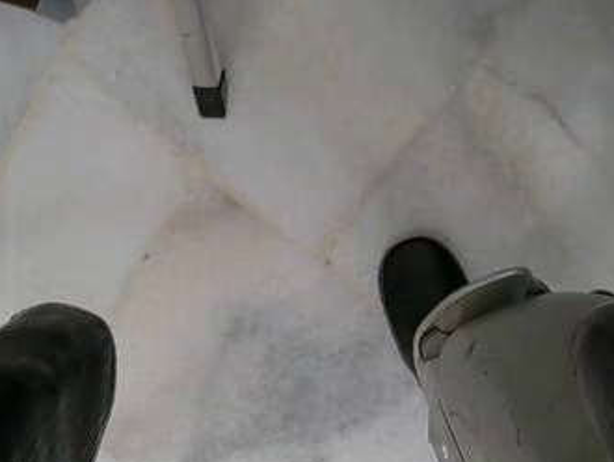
How much distance lies between the point at <410, 170> and the point at <441, 84>, point to point (meters)? Tell me briefly.
Around 0.071 metres.
Give the depth of the point at <607, 274> relative to the camera. I need it in meters. Tell me briefly.
Maybe 0.601 metres.
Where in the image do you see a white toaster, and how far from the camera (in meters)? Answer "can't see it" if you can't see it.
can't see it
